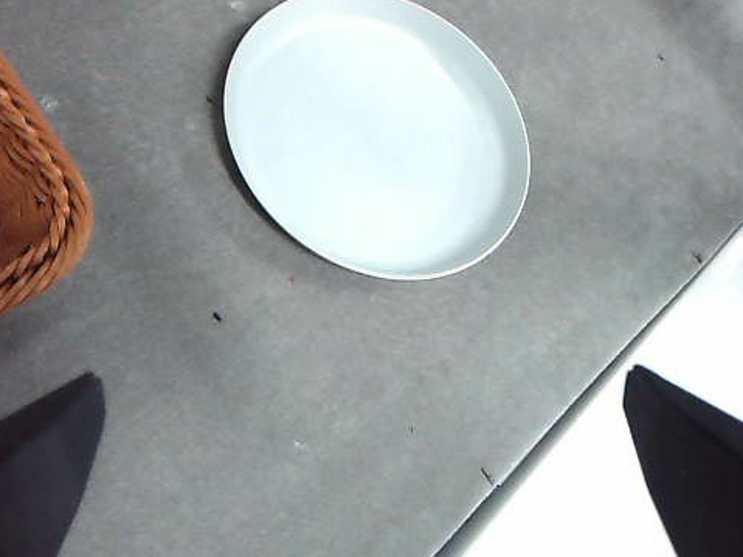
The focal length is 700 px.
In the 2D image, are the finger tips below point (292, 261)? yes
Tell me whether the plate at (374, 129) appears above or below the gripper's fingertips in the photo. above
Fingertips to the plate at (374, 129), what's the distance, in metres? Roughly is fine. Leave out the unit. 0.31
